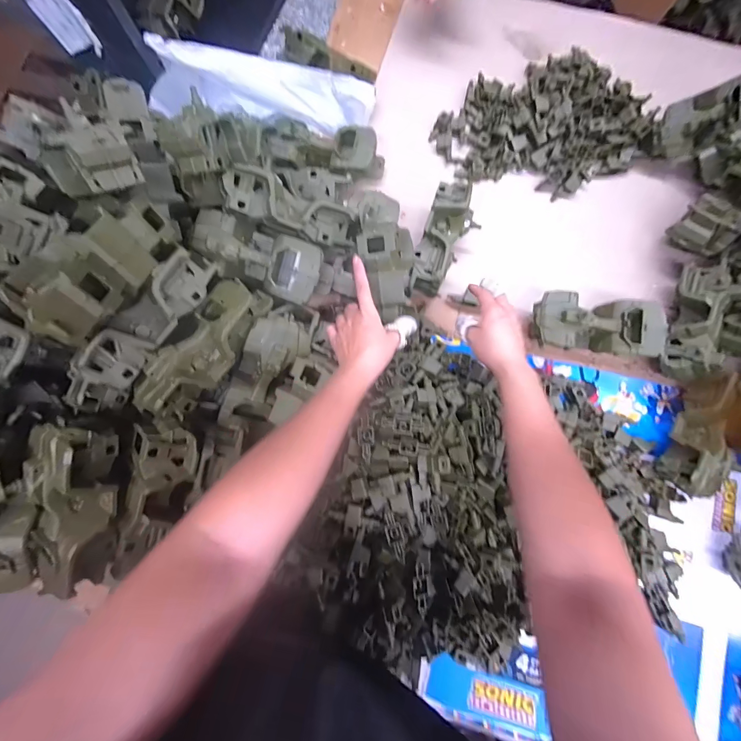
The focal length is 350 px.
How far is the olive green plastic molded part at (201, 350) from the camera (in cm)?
41.5
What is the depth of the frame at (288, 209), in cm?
46.4
